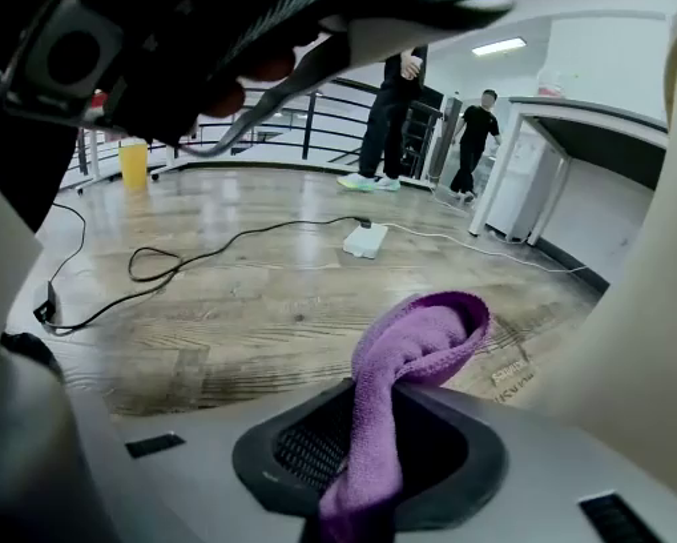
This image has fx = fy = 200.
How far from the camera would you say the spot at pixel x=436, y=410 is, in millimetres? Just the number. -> 63
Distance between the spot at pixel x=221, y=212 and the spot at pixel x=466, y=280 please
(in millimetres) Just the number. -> 858
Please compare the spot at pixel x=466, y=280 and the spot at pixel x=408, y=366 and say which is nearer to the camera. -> spot at pixel x=408, y=366
